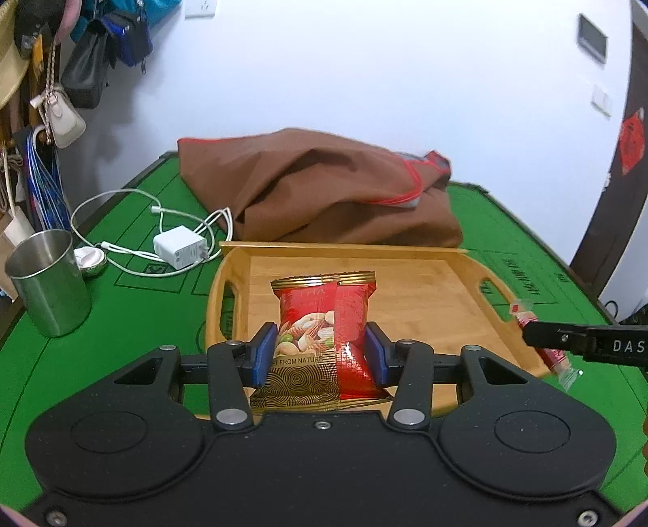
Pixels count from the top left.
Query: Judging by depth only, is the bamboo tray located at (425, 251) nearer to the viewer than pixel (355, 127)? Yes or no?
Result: yes
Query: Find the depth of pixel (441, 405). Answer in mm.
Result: Depth: 220 mm.
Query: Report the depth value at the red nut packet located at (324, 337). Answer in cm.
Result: Roughly 13.5 cm from the viewpoint.
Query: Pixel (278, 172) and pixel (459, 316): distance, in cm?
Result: About 30.3 cm apart.
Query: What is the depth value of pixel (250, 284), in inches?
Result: Estimated at 13.8 in.
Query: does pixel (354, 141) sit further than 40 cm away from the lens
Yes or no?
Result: yes
